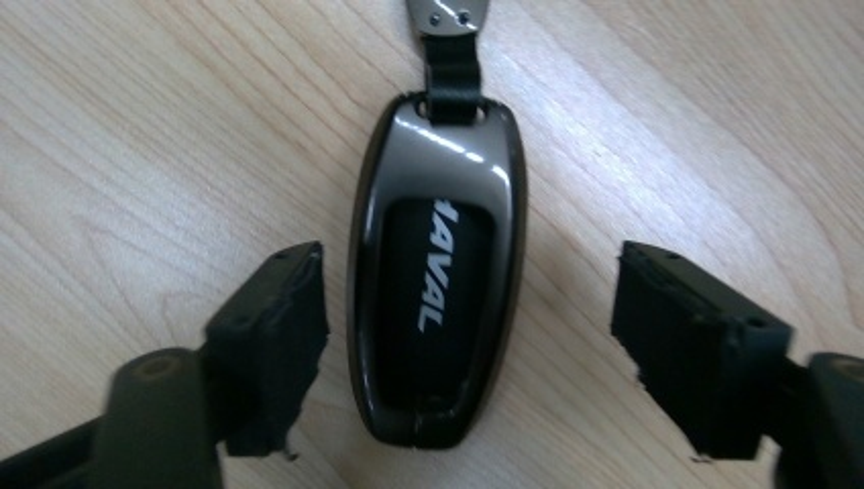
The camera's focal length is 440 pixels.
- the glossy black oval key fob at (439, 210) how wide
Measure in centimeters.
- 4.0 cm
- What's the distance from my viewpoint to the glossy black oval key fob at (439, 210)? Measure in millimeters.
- 108 mm
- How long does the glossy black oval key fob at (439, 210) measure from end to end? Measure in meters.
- 0.081 m
